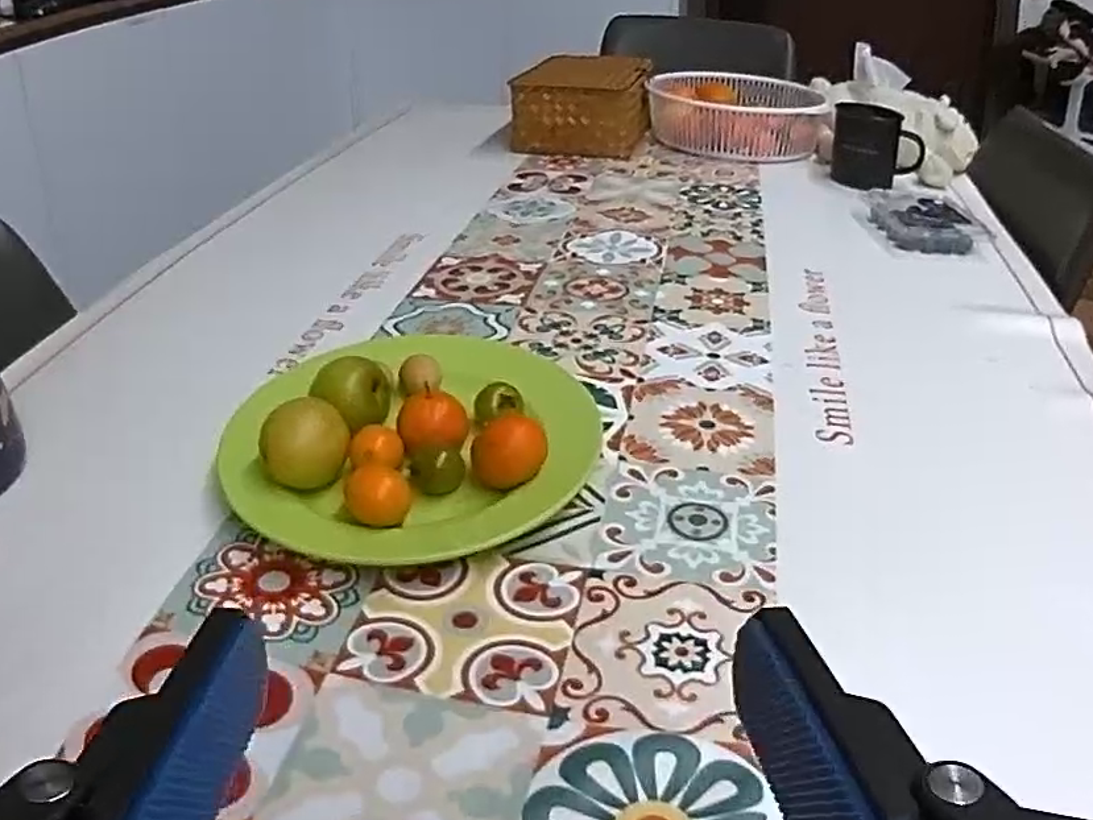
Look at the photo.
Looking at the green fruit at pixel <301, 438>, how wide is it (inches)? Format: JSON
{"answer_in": 1.9}
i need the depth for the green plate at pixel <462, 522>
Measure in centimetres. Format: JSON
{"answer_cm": 40.4}
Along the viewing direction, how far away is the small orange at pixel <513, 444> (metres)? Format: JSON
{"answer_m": 0.419}
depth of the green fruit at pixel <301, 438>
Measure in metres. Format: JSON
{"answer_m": 0.420}
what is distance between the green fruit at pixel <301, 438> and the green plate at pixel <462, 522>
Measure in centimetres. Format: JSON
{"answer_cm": 9.6}
